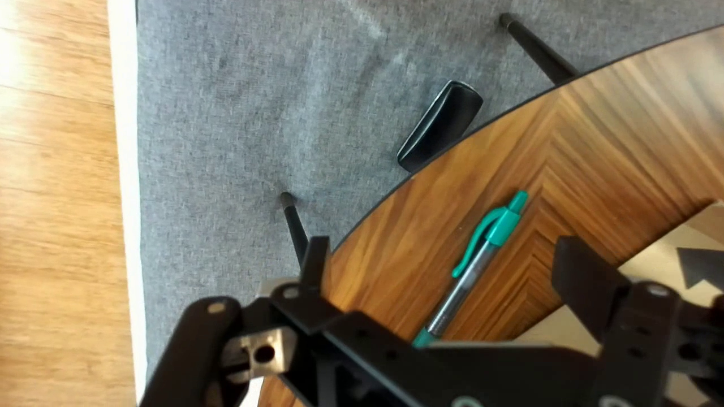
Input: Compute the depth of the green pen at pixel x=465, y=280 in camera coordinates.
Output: 0.216m.
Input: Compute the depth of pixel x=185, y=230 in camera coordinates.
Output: 0.708m.
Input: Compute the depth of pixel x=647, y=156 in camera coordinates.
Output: 0.198m.
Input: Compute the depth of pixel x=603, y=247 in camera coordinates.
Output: 0.216m.
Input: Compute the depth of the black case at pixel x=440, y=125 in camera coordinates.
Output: 0.631m.
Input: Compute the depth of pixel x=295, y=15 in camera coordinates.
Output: 0.575m.
